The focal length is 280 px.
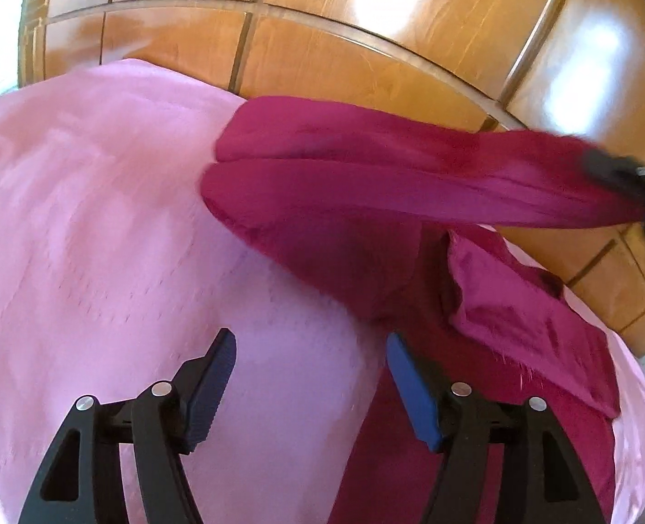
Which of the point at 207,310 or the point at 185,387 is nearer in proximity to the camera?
the point at 185,387

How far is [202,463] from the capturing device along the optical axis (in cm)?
9.6

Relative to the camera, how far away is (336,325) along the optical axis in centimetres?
17.1

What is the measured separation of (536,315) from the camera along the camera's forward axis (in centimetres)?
20.2

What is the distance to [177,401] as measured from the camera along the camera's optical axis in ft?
0.22

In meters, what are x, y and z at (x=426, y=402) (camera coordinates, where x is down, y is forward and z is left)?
(0.043, 0.074, -0.032)

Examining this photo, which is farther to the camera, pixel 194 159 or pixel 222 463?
pixel 194 159

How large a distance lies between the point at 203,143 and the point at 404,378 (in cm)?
27.0

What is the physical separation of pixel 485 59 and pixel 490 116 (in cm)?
8.0

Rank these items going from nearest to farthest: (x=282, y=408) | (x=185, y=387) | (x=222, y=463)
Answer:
(x=185, y=387), (x=222, y=463), (x=282, y=408)

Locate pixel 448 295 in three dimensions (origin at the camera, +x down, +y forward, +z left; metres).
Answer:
(0.024, 0.187, -0.090)

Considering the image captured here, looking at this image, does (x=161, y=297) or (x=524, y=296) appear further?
(x=524, y=296)

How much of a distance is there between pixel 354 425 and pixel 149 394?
0.11 meters

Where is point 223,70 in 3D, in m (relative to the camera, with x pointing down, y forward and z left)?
(-0.304, 0.350, 0.153)

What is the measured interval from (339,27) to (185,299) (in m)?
0.36

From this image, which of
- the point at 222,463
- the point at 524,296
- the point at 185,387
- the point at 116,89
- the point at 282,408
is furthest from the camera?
the point at 116,89

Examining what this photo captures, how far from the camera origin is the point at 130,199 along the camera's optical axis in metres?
0.17

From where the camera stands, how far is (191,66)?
0.35 m

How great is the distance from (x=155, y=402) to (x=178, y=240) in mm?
126

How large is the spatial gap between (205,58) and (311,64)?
188 millimetres

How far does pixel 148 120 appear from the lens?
9.73 inches

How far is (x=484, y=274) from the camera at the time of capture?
20.1 centimetres

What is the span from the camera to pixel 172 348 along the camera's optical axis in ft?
0.41
